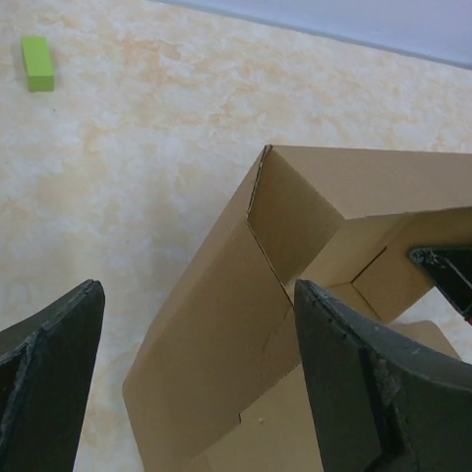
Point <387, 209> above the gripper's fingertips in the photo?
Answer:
Yes
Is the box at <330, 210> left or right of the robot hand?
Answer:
Right
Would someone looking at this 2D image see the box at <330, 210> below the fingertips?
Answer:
No
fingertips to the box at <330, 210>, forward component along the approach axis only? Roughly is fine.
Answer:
46 millimeters
